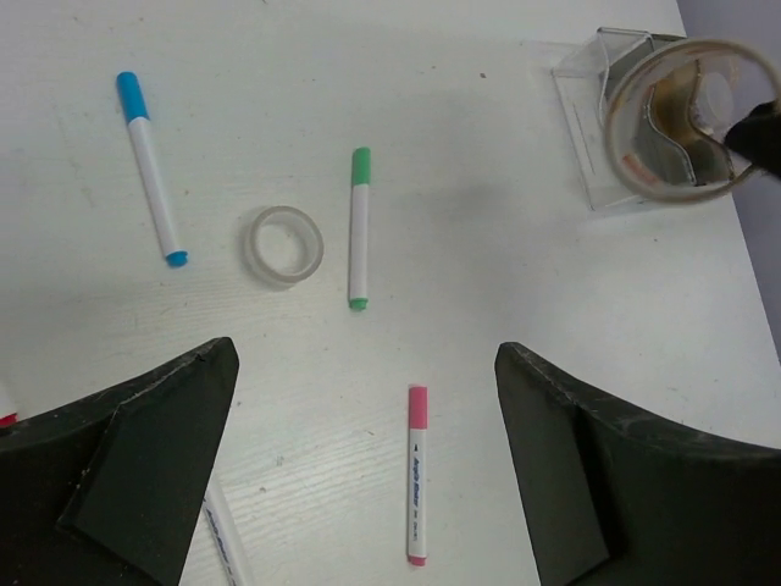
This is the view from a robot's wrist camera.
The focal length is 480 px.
Horizontally, the pink marker at column 417, row 474 is offset from the gripper to the right.
The distance between the camera and the blue marker at column 153, row 166 comes out to 11 inches.
The off-center distance of the blue marker at column 153, row 166 from the gripper centerline is 5 inches to the left.
Distance from the fingertips to the green marker at column 360, row 227: 8 inches.
